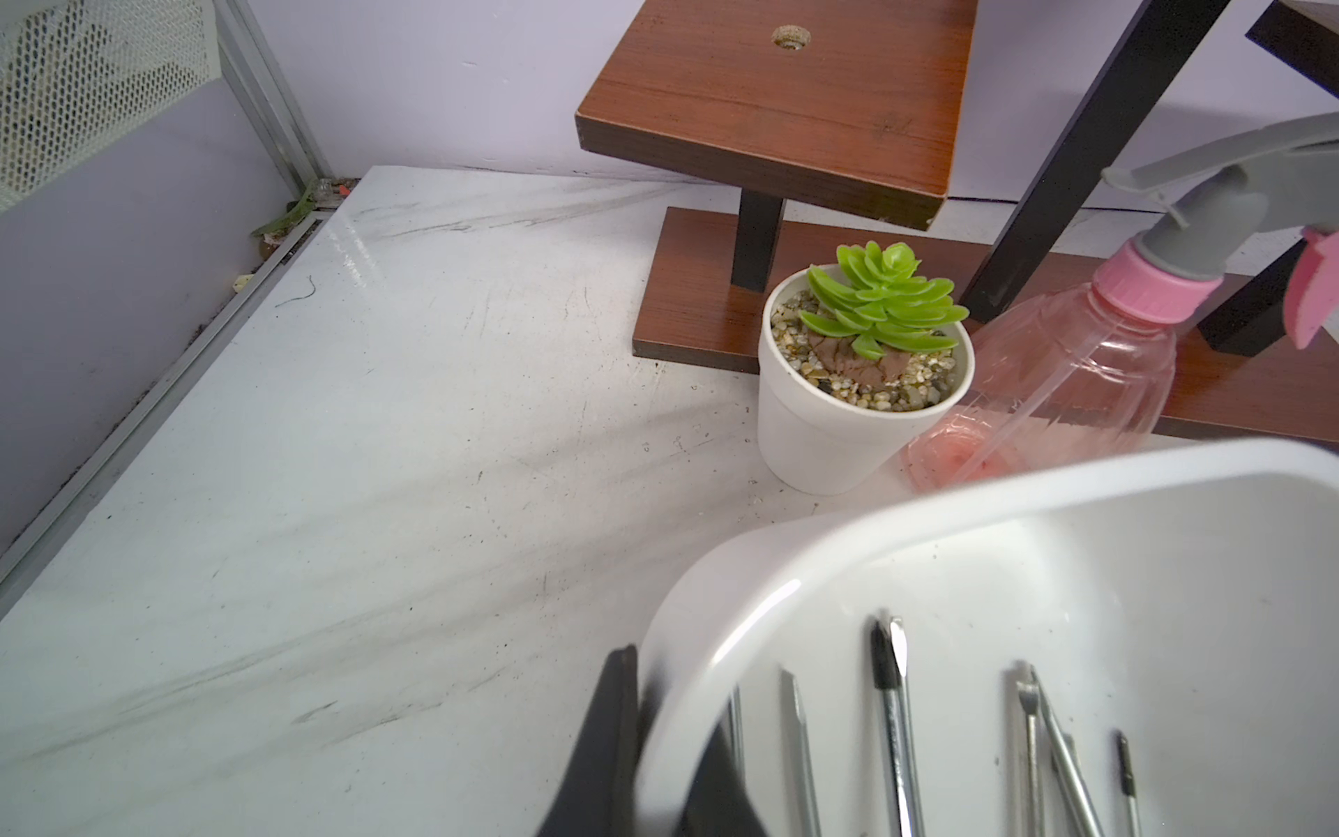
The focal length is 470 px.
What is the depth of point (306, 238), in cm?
43.4
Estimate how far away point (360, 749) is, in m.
0.197
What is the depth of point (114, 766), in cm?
19.3
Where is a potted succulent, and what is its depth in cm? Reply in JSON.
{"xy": [867, 361], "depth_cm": 20.8}
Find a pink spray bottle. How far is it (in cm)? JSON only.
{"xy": [1076, 356], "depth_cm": 19.0}
